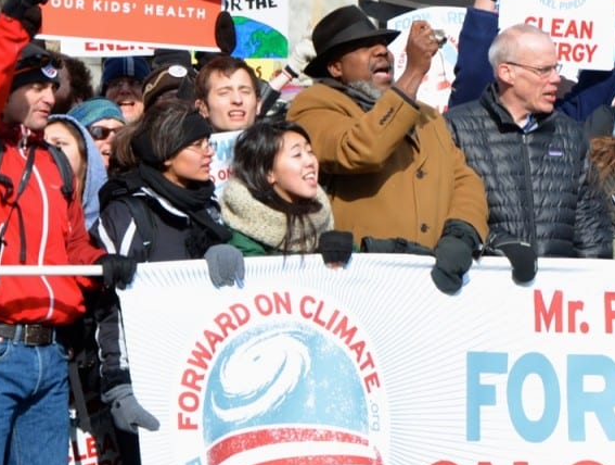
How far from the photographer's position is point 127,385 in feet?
35.7

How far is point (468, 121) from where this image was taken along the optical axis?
39.0 ft

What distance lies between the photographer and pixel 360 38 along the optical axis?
11.7 m

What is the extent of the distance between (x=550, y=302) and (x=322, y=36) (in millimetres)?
1495

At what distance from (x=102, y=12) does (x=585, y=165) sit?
3.96 metres

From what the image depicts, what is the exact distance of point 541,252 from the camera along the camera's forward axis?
37.6 feet

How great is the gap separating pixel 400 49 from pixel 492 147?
24.2ft

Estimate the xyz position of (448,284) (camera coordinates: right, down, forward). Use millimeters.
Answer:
(436, 159, 10679)

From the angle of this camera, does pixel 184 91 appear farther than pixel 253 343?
Yes

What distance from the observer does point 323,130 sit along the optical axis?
1138 cm

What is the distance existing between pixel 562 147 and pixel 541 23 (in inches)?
120

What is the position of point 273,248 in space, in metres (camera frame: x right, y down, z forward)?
(-0.11, 0.05, 10.91)

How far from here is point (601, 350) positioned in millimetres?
10931

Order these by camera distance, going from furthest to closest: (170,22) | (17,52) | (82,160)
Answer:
(170,22) > (82,160) > (17,52)

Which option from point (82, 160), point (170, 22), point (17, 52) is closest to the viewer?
point (17, 52)

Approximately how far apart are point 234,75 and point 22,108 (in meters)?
2.13

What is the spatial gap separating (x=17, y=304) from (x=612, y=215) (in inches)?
92.7

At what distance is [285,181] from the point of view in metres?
10.8

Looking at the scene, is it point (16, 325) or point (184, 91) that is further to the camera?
point (184, 91)

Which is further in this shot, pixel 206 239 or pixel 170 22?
pixel 170 22

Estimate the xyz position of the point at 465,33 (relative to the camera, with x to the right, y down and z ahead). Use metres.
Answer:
(0.60, -0.76, 13.17)

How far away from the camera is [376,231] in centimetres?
1140

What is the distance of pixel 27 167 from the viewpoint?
11.1 m
